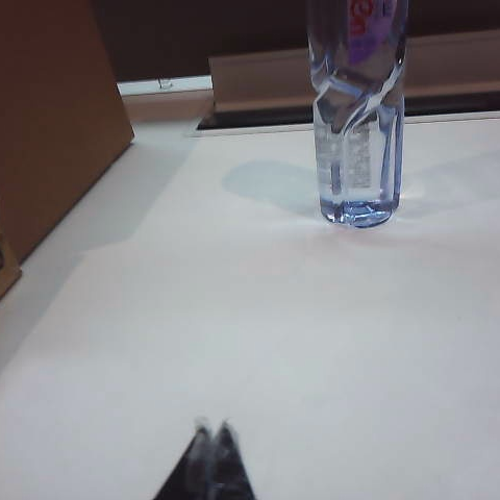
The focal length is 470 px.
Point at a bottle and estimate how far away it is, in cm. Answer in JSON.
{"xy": [355, 35], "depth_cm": 27.7}
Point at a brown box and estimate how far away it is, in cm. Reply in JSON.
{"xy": [24, 119], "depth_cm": 38.2}
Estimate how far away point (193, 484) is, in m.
0.079
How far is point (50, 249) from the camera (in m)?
0.395
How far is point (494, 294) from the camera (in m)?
0.287
